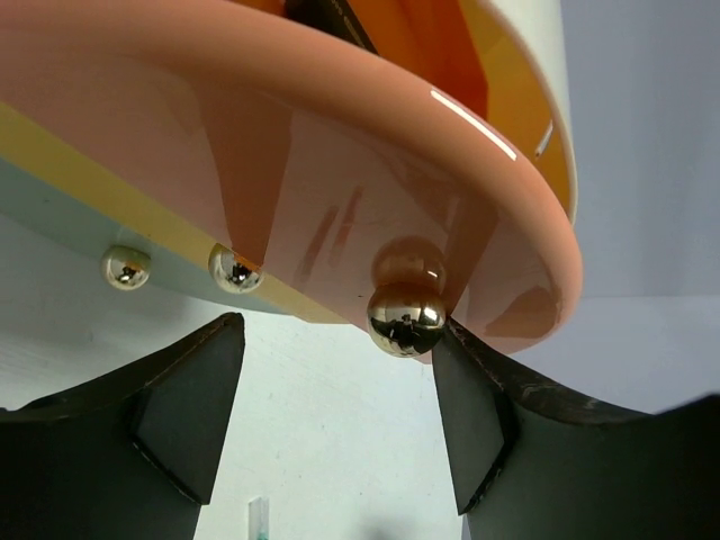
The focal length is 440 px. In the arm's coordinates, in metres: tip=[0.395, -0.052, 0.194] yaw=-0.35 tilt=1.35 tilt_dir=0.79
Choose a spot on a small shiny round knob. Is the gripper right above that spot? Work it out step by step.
Small shiny round knob: pixel (406, 312)
Going straight down, the gripper lands at: (47, 337)
Gap right in the image ≈ -0.014 m, ignoring height (the point only appears right of the landing spot because of the viewpoint)
Gap up in the image ≈ 0.000 m
Image right, in the arm's axes = (cos(yaw), sin(yaw)) = (cos(-0.35), sin(-0.35)) = (0.939, -0.343)
Image up, in the arm's axes = (-sin(yaw), cos(yaw)) = (0.343, 0.939)
Move = gap right × image right + gap up × image up = -0.014 × (0.939, -0.343) + 0.000 × (0.343, 0.939) = (-0.013, 0.005) m
Goal = tip + move = (0.395, -0.052) + (-0.013, 0.005) = (0.382, -0.047) m
Length of the move = √((-0.013)² + 0.005²) = 0.014 m
Lined up (within 0.02 m)? 0.014 < 0.02, so yes
